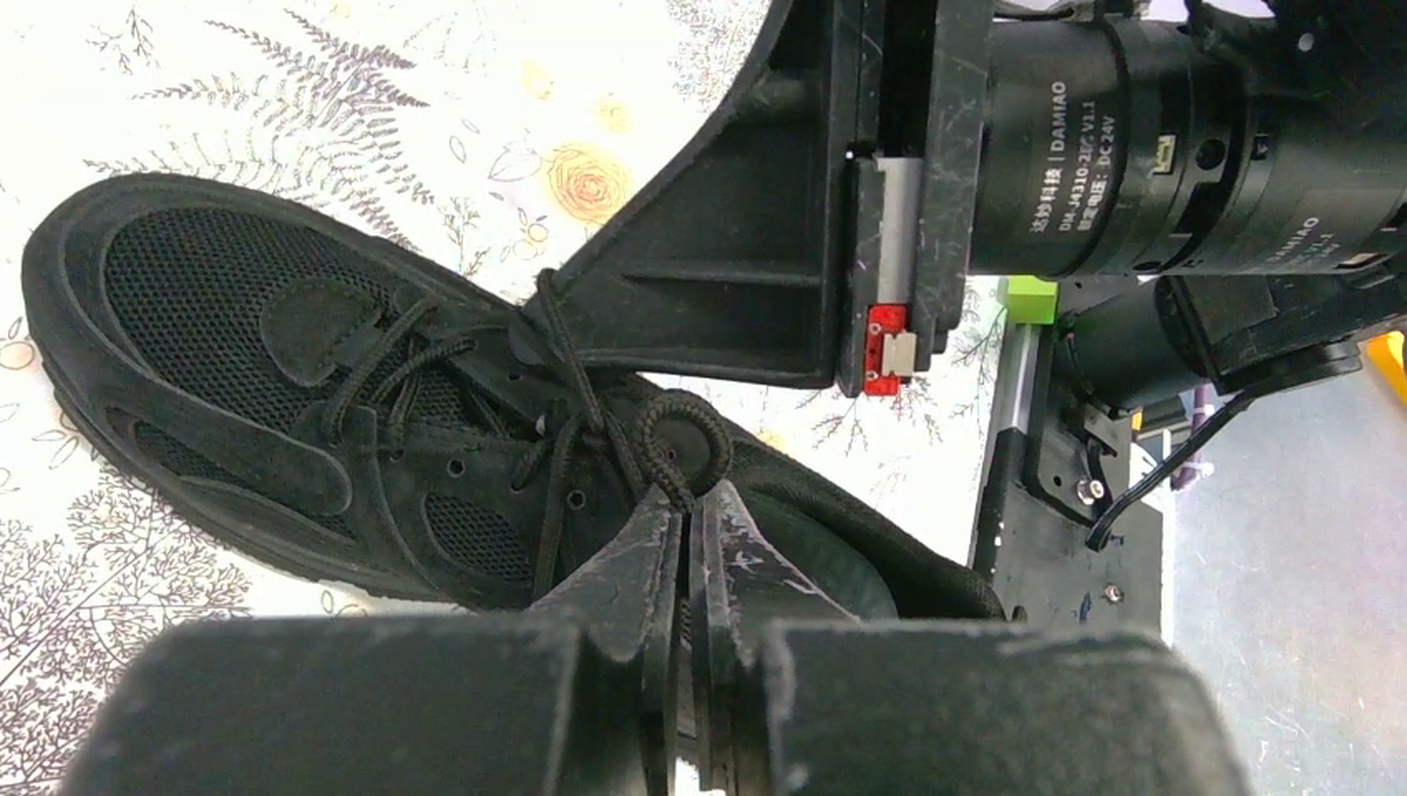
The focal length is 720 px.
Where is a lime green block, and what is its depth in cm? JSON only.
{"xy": [1029, 299], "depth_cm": 40.8}
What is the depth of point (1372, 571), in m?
0.509
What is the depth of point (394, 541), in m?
0.172
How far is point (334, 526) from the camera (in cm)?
17.4
